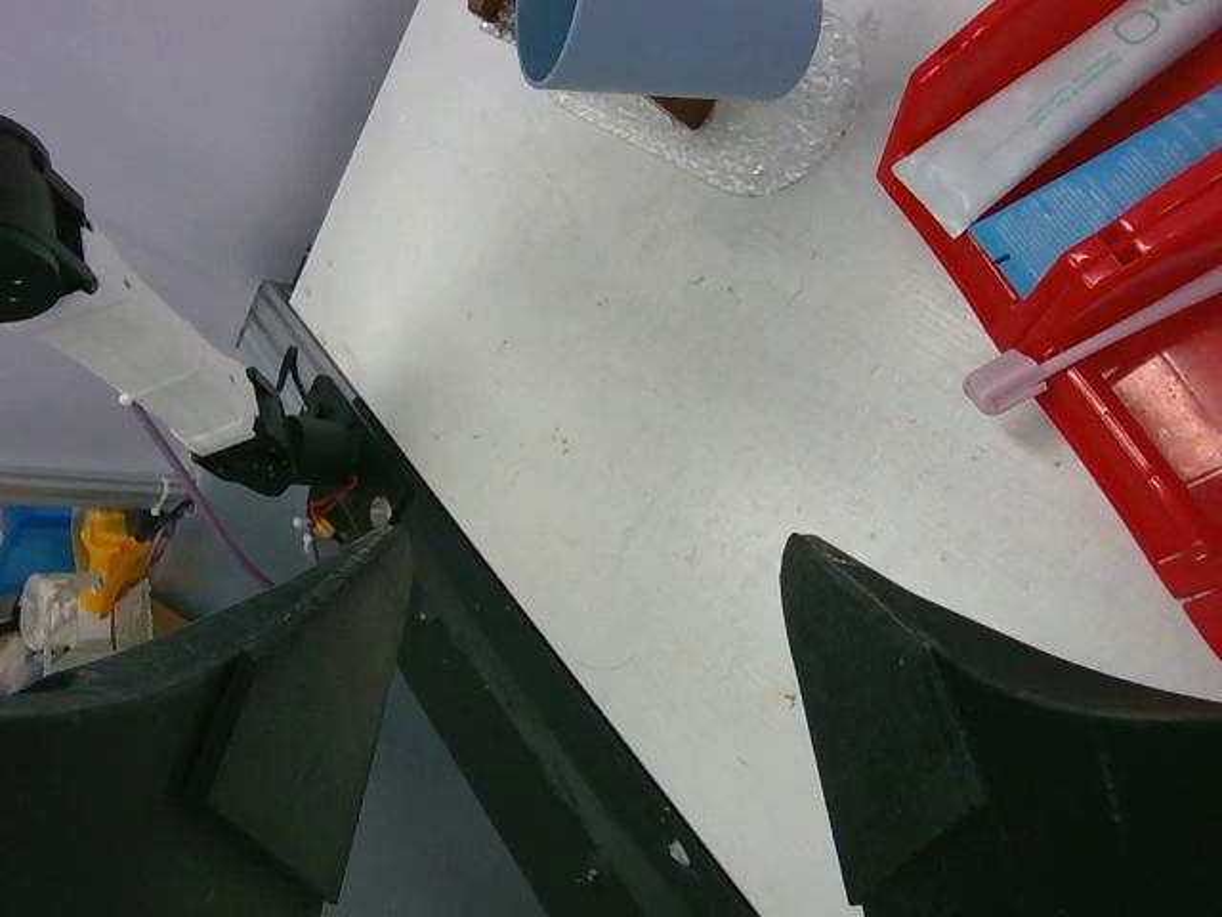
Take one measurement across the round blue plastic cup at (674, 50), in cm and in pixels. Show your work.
True span ≈ 14.2 cm
Endpoints: (518, 50), (814, 50)
Span in pixels = 814 - 518 = 296 px
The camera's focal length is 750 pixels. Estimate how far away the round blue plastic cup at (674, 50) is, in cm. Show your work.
Depth = focal length * true span / span in pixels = 750 * 14.2 / 296 = 36.0 cm
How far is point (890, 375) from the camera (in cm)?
40.3
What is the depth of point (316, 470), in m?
0.661
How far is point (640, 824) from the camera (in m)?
0.474
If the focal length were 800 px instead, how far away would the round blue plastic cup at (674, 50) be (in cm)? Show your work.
Depth = focal length * true span / span in pixels = 800 * 14.2 / 296 = 38.4 cm
